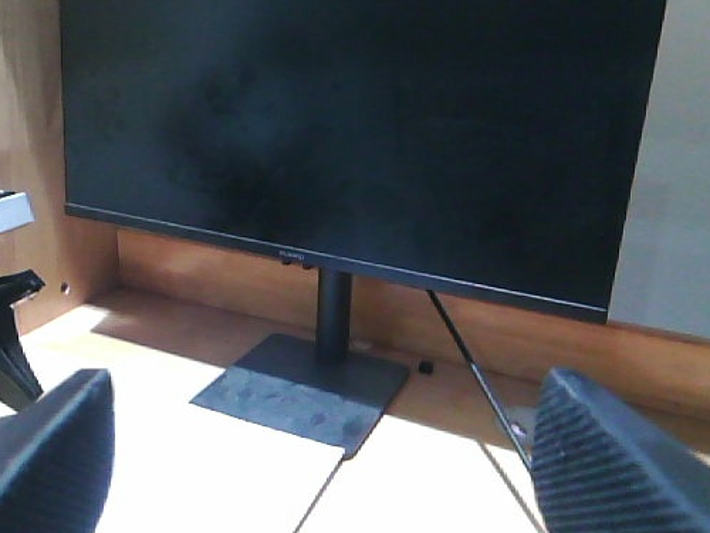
For this image, is the camera closer to point (70,496) or not, when compared with point (141,100)? Answer: Yes
How far away from the viewer does point (466,371) sit? Round it. Answer: 78 cm
Which has the lower depth value, point (330,316) or point (455,34)? Answer: Point (455,34)
Let me know the depth of point (398,356). Round it. Answer: 80 cm
Point (70,496) from point (398,356), distance? Round it. Answer: 71 cm
Is point (77,138) out past 90 cm from the camera? Answer: No
how far away is point (455,34) from point (141,100)
Round it. Answer: 32 cm
